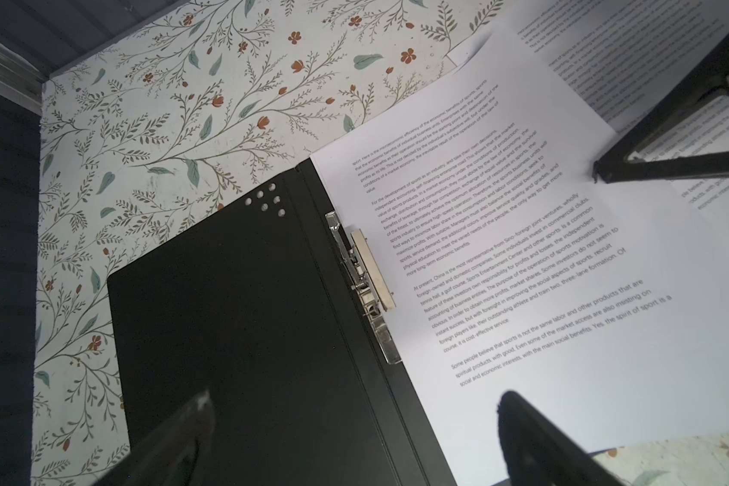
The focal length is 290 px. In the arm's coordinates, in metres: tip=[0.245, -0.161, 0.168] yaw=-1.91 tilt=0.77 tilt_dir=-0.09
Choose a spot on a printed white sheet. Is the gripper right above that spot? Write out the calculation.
Printed white sheet: pixel (521, 253)
Where the gripper would land: (395, 361)
Offset right in the image ≈ 0.106 m
Offset up in the image ≈ 0.079 m
Image right, in the arm's axes = (cos(yaw), sin(yaw)) = (cos(-1.91), sin(-1.91)) = (-0.333, -0.943)
Image up, in the arm's axes = (-sin(yaw), cos(yaw)) = (0.943, -0.333)
Move = offset right * image right + offset up * image up = 0.106 * (-0.333, -0.943) + 0.079 * (0.943, -0.333) = (0.039, -0.126) m
New position = tip + move = (0.245, -0.161) + (0.039, -0.126) = (0.284, -0.287) m
Length of the move = sqrt(0.039^2 + (-0.126)^2) = 0.132 m
Lined up (within 0.02 m)? 0.132 >= 0.02, so no
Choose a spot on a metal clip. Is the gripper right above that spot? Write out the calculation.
Metal clip: pixel (365, 276)
Where the gripper would land: (395, 361)
Offset right in the image ≈ -0.021 m
Offset up in the image ≈ 0.065 m
Image right, in the arm's axes = (cos(yaw), sin(yaw)) = (cos(-1.91), sin(-1.91)) = (-0.333, -0.943)
Image up, in the arm's axes = (-sin(yaw), cos(yaw)) = (0.943, -0.333)
Move = offset right * image right + offset up * image up = -0.021 * (-0.333, -0.943) + 0.065 * (0.943, -0.333) = (0.068, -0.002) m
New position = tip + move = (0.245, -0.161) + (0.068, -0.002) = (0.313, -0.163) m
Length of the move = sqrt(0.068^2 + (-0.002)^2) = 0.068 m
Lined up (within 0.02 m)? 0.068 >= 0.02, so no
